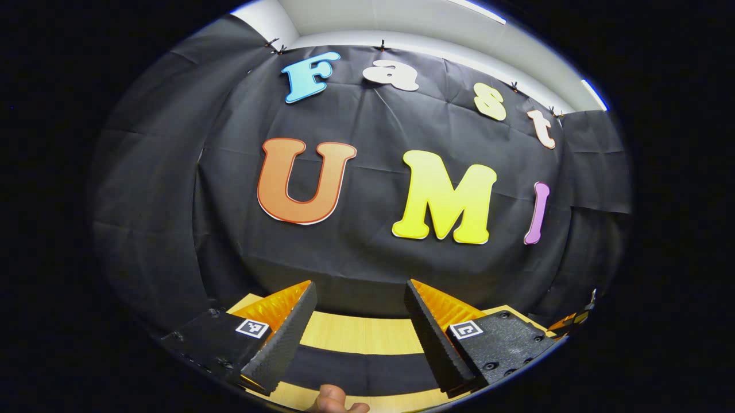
How far is pixel (434, 128) from where the picture was taken? A rough figure will do.
551 mm
Pixel (440, 174) is how far from pixel (309, 202)? A rough figure will do.
410 mm
Checking: how far is pixel (309, 202) from my camera right now? A rough figure will do.
520 mm
